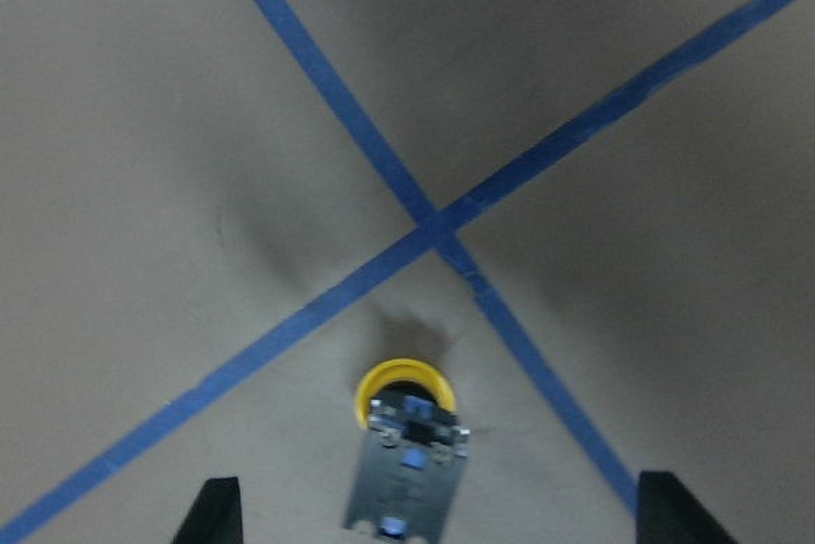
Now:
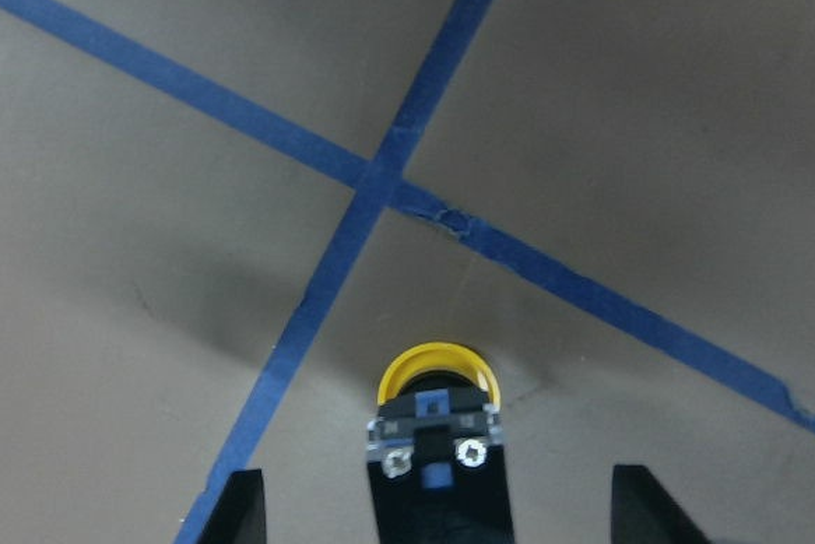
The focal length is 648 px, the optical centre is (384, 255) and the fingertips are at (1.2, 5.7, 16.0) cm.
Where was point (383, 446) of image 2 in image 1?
[381, 422]
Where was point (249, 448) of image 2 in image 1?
[244, 373]
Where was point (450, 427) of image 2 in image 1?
[432, 430]
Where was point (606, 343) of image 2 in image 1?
[541, 422]
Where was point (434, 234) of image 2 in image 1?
[458, 285]
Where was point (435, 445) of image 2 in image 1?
[418, 437]
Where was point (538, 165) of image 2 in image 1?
[556, 273]
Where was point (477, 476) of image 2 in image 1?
[440, 470]
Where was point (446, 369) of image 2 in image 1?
[424, 387]
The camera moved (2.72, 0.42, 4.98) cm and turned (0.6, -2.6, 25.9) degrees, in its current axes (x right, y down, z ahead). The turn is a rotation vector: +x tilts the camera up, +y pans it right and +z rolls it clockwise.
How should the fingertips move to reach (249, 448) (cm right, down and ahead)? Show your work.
In image 1: (244, 373)
Lens distortion: small
With the camera's turn undone = (244, 373) rotated by (-0.6, 2.6, -25.9) degrees = (340, 422)
Parallax in x = 340 - 249 = 91 px
Pixels from centre = 340 - 384 = -44 px
Depth = (focal length · move right - pixels from centre · move ahead) / parallax = (648 · 2.72 - (-44) · 4.98) / 91 = (1762.56 - (-219.12)) / 91 = 1981.68 / 91 = 21.8 cm
Right of the camera = (x - centre x) · depth / focal length = (249 - 384) · 21.8 / 648 = -4.5 cm
Down from the camera = (y - centre y) · depth / focal length = (448 - 255) · 21.8 / 648 = 6.5 cm
From the fingertips = (right, down, depth) - fingertips = (-4.5, 6.5, 21.8) - (1.2, 5.7, 16.0) = (-5.7, 0.8, 5.8) cm
If I closed now, would that point be between the fingertips? no
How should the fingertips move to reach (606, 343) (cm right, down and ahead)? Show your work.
In image 1: (541, 422)
Lens distortion: small
With the camera's turn undone = (541, 422) rotated by (-0.6, 2.6, -25.9) degrees = (632, 338)
Parallax in x = 632 - 606 = 26 px
Pixels from centre = 632 - 384 = 248 px
Depth = (focal length · move right - pixels from centre · move ahead) / parallax = (648 · 2.72 - 248 · 4.98) / 26 = (1762.56 - 1235.04) / 26 = 527.52 / 26 = 20.3 cm
Right of the camera = (x - centre x) · depth / focal length = (606 - 384) · 20.3 / 648 = 7.0 cm
Down from the camera = (y - centre y) · depth / focal length = (343 - 255) · 20.3 / 648 = 2.8 cm
From the fingertips = (right, down, depth) - fingertips = (7.0, 2.8, 20.3) - (1.2, 5.7, 16.0) = (5.8, -2.9, 4.3) cm
If I closed now, would that point be between the fingertips? no
